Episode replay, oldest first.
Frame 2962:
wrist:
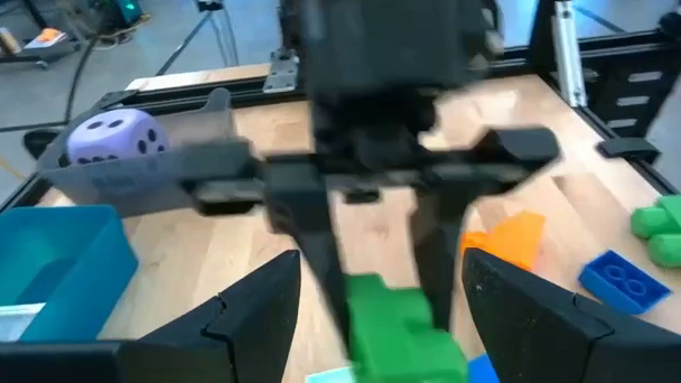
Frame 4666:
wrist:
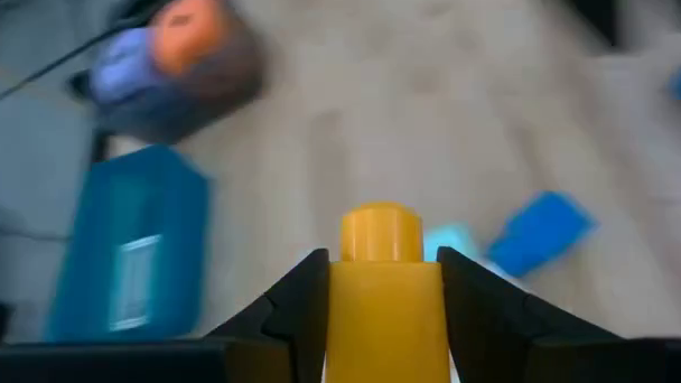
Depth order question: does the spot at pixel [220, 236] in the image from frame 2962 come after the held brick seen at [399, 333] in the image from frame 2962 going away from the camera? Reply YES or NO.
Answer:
YES
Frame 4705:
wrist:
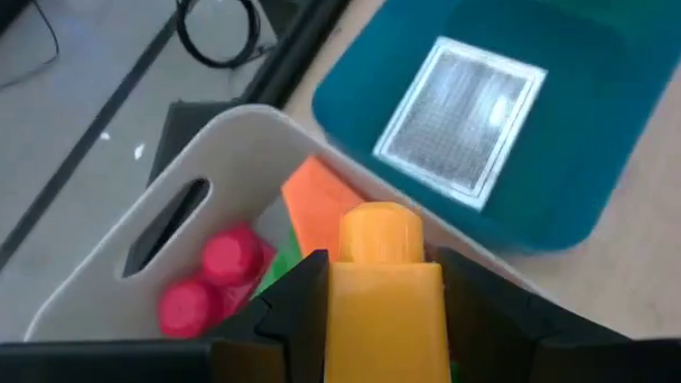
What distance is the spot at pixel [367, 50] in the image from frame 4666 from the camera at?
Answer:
37.4 cm from the camera.
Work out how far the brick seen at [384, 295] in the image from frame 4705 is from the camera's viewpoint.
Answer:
Depth: 8.8 cm.
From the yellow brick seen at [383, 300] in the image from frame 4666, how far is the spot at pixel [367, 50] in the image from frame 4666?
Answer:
The distance is about 33.3 cm.
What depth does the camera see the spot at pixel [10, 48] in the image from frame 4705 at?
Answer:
Depth: 160.1 cm.
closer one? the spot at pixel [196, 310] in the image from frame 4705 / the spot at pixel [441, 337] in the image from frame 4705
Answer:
That would be the spot at pixel [441, 337] in the image from frame 4705.
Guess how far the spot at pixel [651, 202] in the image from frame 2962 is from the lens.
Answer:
The spot at pixel [651, 202] in the image from frame 2962 sits about 35.1 cm away.
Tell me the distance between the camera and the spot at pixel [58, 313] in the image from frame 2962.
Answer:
I'd estimate 27.0 cm.
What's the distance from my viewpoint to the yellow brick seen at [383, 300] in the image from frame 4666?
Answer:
That's 8.8 cm.
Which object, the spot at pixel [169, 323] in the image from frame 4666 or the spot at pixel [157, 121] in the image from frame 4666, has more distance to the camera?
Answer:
Farther: the spot at pixel [157, 121] in the image from frame 4666
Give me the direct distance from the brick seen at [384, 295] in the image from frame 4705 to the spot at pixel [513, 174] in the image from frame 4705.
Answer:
Around 14.8 cm.
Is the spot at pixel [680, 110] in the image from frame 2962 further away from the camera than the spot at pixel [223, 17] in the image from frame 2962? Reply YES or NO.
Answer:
YES
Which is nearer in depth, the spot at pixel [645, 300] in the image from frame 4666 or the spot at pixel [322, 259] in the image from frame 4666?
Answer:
The spot at pixel [322, 259] in the image from frame 4666 is in front.
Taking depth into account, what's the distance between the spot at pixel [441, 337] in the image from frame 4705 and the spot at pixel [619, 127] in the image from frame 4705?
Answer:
They're about 15.2 cm apart.
